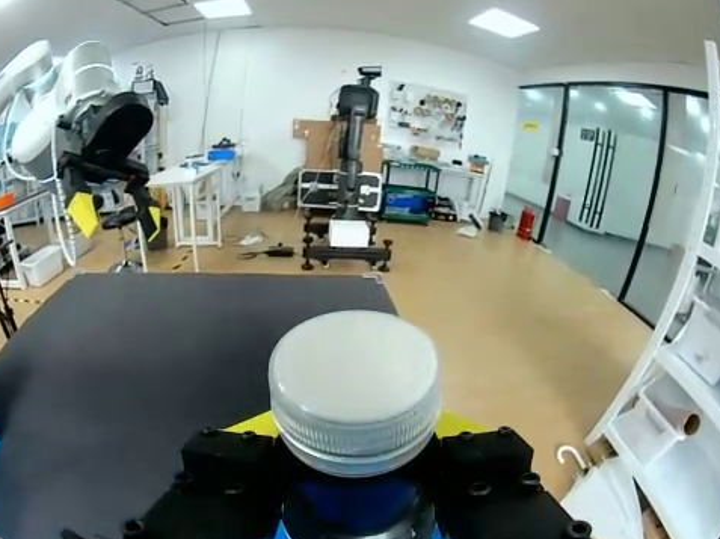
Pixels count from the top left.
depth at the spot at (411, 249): 300.5 cm.
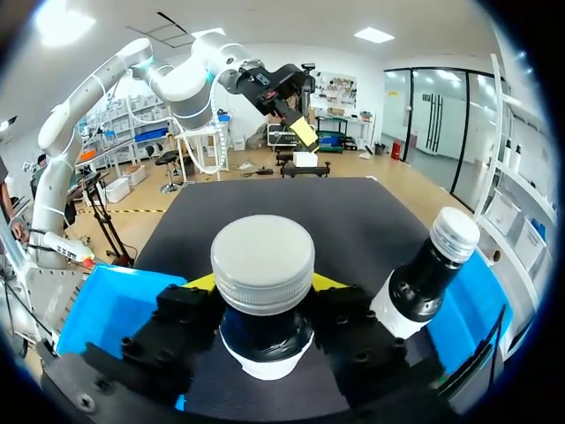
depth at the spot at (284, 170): 238.4 cm.
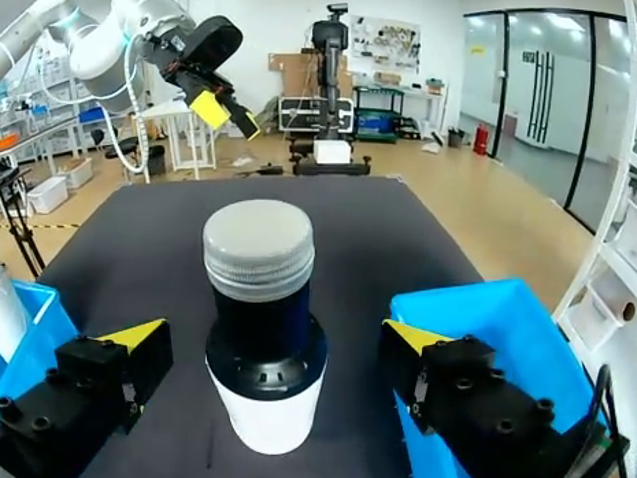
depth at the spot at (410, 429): 19.1 cm.
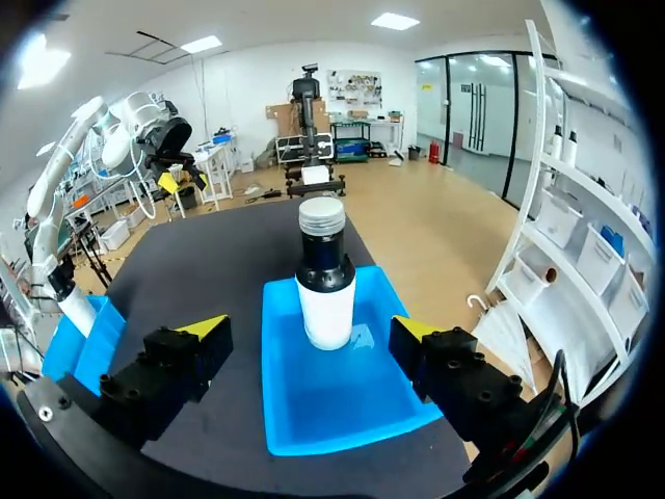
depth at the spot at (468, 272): 137.3 cm.
